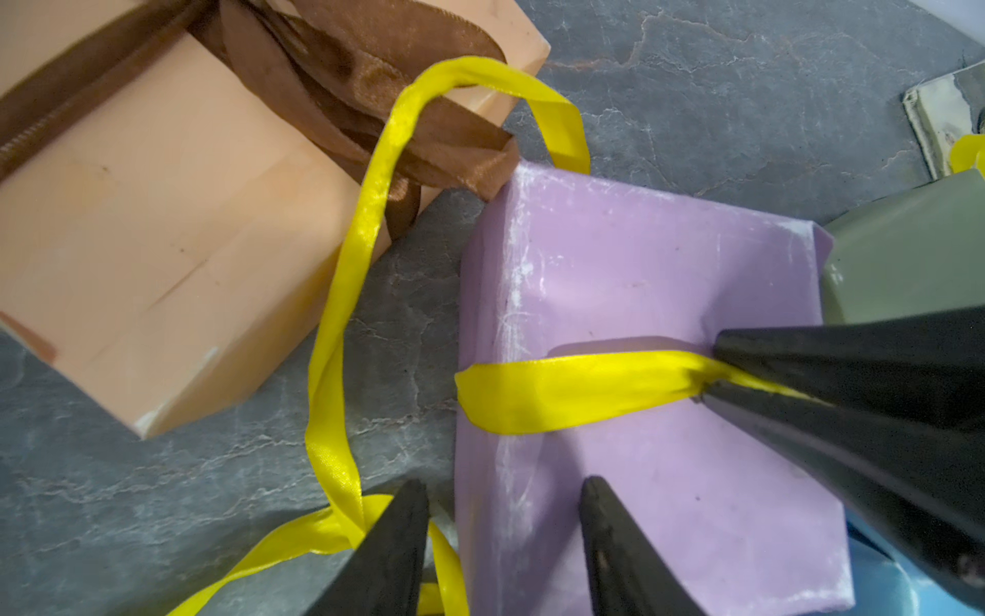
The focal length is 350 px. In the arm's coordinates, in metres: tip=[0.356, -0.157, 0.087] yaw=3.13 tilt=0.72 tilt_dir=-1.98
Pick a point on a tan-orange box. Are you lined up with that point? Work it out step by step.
Tan-orange box: pixel (160, 239)
Going straight down, the gripper lands at: (497, 499)
Gap right in the image ≈ -0.087 m
Gap up in the image ≈ 0.063 m
Image right, in the arm's axes = (cos(yaw), sin(yaw)) = (cos(3.13), sin(3.13)) = (-1.000, 0.012)
Image up, in the arm's axes = (-sin(yaw), cos(yaw)) = (-0.012, -1.000)
Move = gap right × image right + gap up × image up = -0.087 × (-1.000, 0.012) + 0.063 × (-0.012, -1.000) = (0.086, -0.064) m
Goal = tip + move = (0.356, -0.157) + (0.086, -0.064) = (0.442, -0.221) m
Distance to move = √(0.086² + (-0.064)²) = 0.107 m
Lined up (within 0.02 m)? 0.107 ≥ 0.02, so no
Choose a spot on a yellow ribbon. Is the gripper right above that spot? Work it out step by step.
Yellow ribbon: pixel (560, 391)
Going straight down, the gripper lands at: (497, 499)
Gap right in the image ≈ 0.013 m
Gap up in the image ≈ 0.027 m
Image right, in the arm's axes = (cos(yaw), sin(yaw)) = (cos(3.13), sin(3.13)) = (-1.000, 0.012)
Image up, in the arm's axes = (-sin(yaw), cos(yaw)) = (-0.012, -1.000)
Move = gap right × image right + gap up × image up = 0.013 × (-1.000, 0.012) + 0.027 × (-0.012, -1.000) = (-0.013, -0.027) m
Goal = tip + move = (0.356, -0.157) + (-0.013, -0.027) = (0.343, -0.184) m
Distance to move = √((-0.013)² + (-0.027)²) = 0.030 m
Lined up (within 0.02 m)? 0.030 ≥ 0.02, so no
